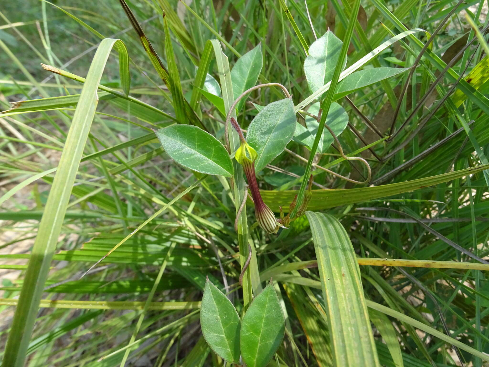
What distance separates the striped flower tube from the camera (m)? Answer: 0.128 m
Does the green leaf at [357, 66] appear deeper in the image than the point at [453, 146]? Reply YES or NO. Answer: NO
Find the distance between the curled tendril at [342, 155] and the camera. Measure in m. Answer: 0.157 m
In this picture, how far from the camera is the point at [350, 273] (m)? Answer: 0.135 m
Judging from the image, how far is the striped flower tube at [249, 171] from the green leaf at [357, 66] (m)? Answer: 0.074 m
